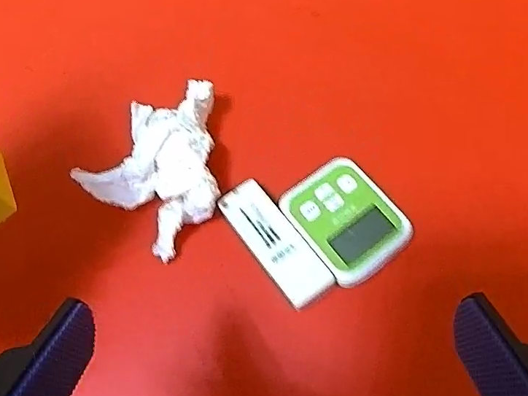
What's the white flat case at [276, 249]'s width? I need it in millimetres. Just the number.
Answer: 19
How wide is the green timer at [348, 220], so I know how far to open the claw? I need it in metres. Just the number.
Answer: 0.038
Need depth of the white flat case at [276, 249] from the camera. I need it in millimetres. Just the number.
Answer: 178
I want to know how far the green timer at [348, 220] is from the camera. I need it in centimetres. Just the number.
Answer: 18.2
